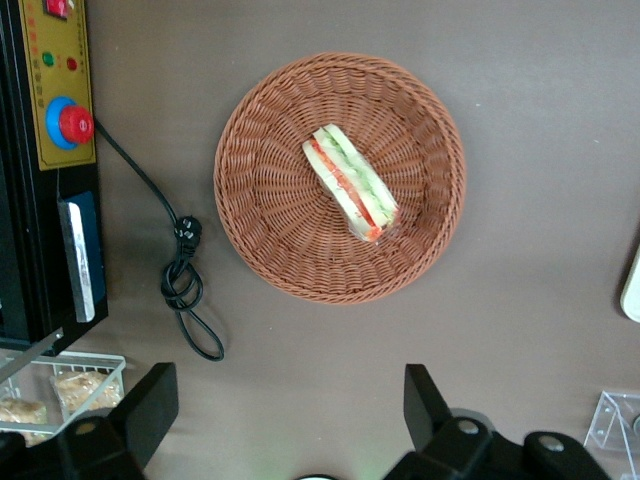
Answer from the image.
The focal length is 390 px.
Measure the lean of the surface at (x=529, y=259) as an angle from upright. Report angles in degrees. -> 90°
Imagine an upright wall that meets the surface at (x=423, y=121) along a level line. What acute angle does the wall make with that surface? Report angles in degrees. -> 27°
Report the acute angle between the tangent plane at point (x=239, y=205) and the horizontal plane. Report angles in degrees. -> 56°
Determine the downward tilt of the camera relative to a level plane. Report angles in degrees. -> 72°
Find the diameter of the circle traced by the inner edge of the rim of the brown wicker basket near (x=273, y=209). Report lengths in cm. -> 27 cm
